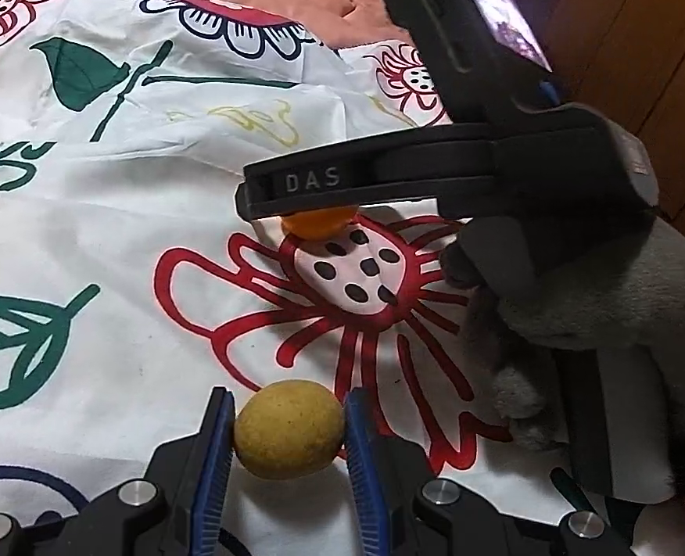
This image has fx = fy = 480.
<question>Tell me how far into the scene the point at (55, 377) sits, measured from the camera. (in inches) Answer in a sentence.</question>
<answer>The point at (55, 377) is at a depth of 4.8 in.</answer>
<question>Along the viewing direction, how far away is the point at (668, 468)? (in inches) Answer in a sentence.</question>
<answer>The point at (668, 468) is at a depth of 5.0 in.</answer>
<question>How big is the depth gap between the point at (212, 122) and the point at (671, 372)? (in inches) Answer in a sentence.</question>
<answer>Subtracting the depth of the point at (671, 372) from that of the point at (212, 122) gives 4.8 in.</answer>
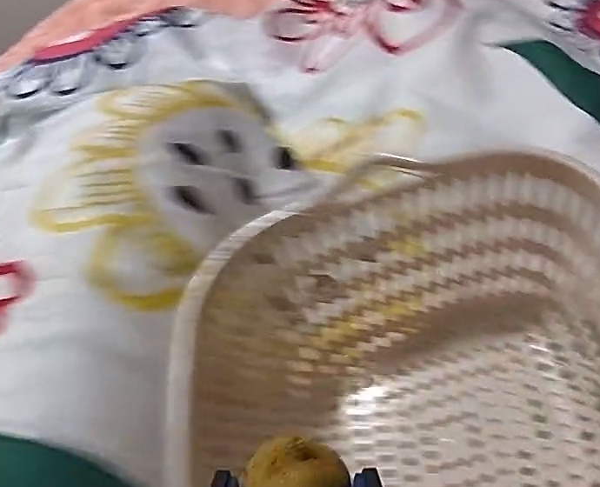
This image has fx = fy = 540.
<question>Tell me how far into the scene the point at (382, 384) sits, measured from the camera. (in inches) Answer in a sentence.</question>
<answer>The point at (382, 384) is at a depth of 8.8 in.</answer>
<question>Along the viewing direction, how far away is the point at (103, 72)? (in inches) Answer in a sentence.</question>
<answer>The point at (103, 72) is at a depth of 17.3 in.</answer>
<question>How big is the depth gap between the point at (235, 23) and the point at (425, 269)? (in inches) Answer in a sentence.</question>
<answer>Subtracting the depth of the point at (425, 269) from that of the point at (235, 23) gives 10.4 in.</answer>
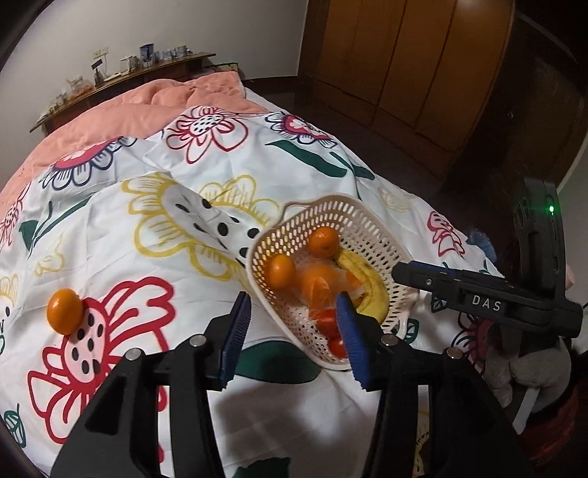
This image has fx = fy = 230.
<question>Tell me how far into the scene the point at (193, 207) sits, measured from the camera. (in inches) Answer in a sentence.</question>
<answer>The point at (193, 207) is at a depth of 11.0 in.</answer>
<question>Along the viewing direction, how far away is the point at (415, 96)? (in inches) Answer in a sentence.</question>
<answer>The point at (415, 96) is at a depth of 47.2 in.</answer>
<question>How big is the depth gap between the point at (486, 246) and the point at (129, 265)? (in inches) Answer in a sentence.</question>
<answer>Subtracting the depth of the point at (129, 265) from that of the point at (486, 246) gives 26.0 in.</answer>
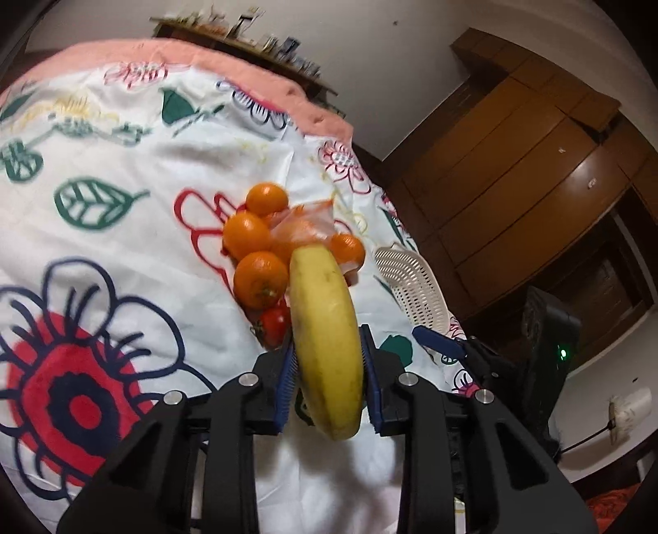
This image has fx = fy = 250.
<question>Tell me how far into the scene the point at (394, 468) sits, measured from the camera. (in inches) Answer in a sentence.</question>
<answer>The point at (394, 468) is at a depth of 5.3 in.</answer>
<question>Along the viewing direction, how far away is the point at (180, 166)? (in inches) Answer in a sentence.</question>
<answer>The point at (180, 166) is at a depth of 7.6 in.</answer>
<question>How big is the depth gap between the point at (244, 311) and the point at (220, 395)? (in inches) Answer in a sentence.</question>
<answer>Subtracting the depth of the point at (220, 395) from that of the point at (244, 311) gives 3.8 in.</answer>
